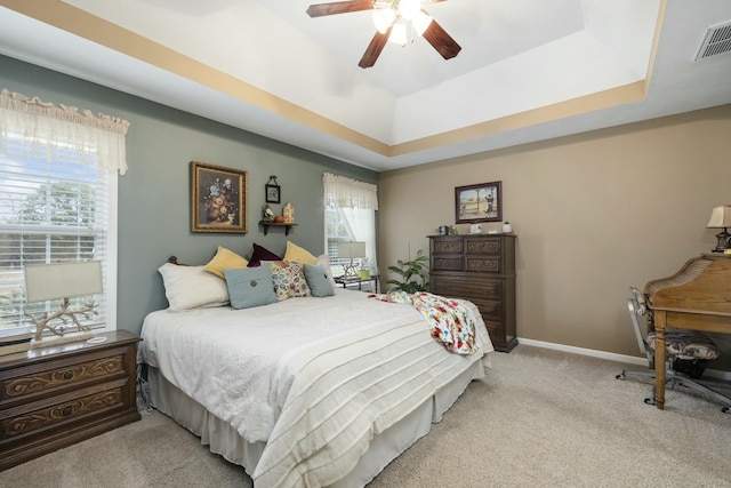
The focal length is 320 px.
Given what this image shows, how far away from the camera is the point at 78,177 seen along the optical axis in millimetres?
2502

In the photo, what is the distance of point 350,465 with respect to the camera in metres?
1.41

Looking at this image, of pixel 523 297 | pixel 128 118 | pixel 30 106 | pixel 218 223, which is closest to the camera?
pixel 30 106

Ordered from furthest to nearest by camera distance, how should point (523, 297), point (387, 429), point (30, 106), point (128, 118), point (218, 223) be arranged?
point (523, 297), point (218, 223), point (128, 118), point (30, 106), point (387, 429)

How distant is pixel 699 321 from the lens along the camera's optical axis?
7.63 feet

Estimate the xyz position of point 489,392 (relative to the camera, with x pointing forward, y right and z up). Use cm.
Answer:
(272, 105, -126)

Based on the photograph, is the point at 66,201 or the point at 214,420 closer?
the point at 214,420

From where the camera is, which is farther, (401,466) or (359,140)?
(359,140)

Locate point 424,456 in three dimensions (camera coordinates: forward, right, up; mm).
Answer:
(1882, 344, -1243)

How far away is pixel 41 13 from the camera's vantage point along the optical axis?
6.21ft

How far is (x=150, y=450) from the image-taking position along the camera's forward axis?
6.41 feet

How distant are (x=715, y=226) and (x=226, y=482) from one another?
408 centimetres

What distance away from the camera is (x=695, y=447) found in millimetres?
1962

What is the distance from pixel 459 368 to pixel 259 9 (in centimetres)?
321

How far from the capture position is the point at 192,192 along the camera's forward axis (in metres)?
3.12

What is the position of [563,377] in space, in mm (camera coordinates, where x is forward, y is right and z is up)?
(3027, 1865, -1258)

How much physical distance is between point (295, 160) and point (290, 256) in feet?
4.26

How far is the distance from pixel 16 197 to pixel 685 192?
18.7ft

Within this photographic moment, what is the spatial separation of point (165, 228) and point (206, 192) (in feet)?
1.70

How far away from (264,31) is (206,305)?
2.35 m

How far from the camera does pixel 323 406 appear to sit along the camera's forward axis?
1417 millimetres

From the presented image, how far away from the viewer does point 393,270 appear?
4.90 m

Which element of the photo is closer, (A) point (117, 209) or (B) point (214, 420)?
(B) point (214, 420)
